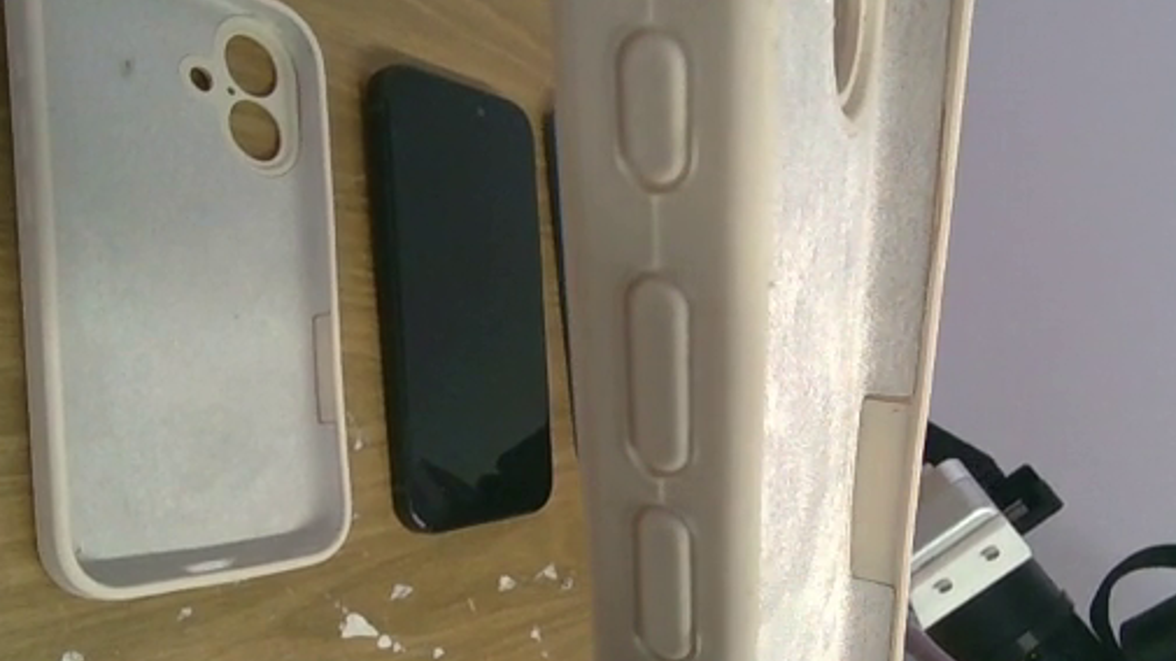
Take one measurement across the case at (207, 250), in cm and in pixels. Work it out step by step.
Physical size ≈ 7.9 cm
Endpoints: (22, 262), (331, 243)
Apparent size = √((331 − 22)² + (262 − 243)²) = 310 px
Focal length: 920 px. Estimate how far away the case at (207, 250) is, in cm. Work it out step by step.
Depth = focal length × physical size / apparent size = 920 × 7.9 / 310 = 23.4 cm
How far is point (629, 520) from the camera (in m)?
0.062
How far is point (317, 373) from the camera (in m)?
0.255
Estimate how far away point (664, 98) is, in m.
0.051
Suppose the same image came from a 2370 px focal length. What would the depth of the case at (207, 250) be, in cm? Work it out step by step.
Depth = focal length × physical size / apparent size = 2370 × 7.9 / 310 = 60.4 cm
